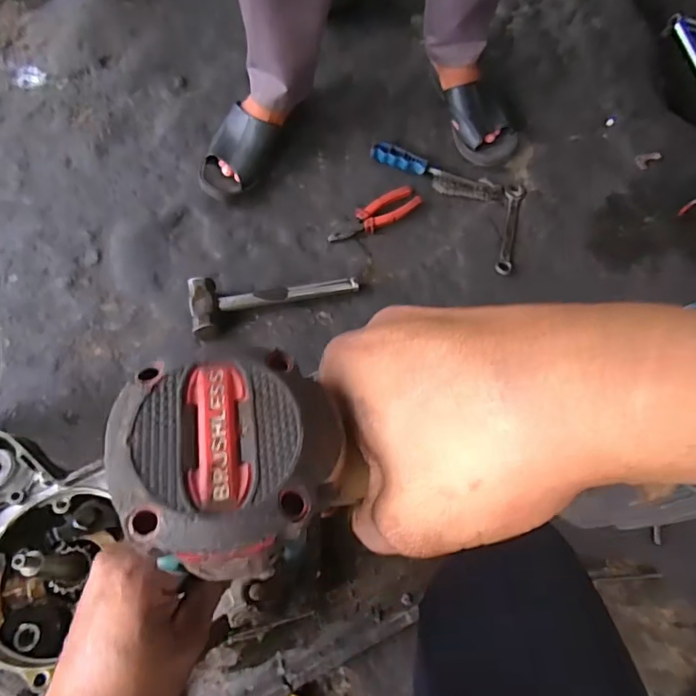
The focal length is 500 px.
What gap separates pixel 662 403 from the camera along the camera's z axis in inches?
4.26

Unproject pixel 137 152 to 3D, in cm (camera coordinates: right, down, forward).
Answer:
(-38.3, -35.7, 90.9)

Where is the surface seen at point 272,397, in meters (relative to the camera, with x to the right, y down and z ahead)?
(-0.022, 0.015, 0.146)

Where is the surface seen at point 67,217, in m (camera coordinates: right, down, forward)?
(-0.480, -0.223, 0.852)

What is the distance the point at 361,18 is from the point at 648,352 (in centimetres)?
117.9

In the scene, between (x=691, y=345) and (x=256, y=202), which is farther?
(x=256, y=202)

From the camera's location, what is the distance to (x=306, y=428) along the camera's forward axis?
0.144 meters

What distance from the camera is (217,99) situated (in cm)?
95.9

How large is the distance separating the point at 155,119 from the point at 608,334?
101.4cm

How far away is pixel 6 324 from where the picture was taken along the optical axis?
79.3cm

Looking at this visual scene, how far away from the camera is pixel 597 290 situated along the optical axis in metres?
0.797

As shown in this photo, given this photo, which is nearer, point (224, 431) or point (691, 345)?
point (691, 345)

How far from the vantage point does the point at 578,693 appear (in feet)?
1.188

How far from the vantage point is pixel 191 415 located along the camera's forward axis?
0.140 meters

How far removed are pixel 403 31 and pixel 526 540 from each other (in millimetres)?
1041

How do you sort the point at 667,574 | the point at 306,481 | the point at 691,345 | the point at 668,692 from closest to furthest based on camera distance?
1. the point at 691,345
2. the point at 306,481
3. the point at 668,692
4. the point at 667,574

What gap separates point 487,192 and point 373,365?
79.3cm

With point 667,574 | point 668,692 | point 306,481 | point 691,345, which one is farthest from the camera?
point 667,574

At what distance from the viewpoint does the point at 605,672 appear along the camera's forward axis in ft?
1.201

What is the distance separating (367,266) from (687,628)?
0.671 metres

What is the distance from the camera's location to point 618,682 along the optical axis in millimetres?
369

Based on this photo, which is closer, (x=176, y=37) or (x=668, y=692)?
(x=668, y=692)

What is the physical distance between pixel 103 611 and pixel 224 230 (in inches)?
27.30
